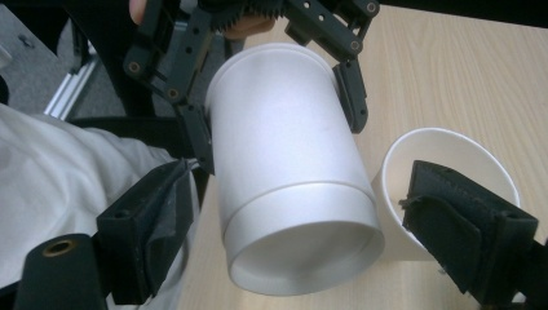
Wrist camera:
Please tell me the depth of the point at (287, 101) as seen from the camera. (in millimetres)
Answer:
123 mm.
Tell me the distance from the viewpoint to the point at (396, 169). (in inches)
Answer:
8.7 in.
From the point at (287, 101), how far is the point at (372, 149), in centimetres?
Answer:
21.1 cm.
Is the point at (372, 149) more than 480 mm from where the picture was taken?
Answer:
No.
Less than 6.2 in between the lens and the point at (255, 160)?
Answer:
Yes.
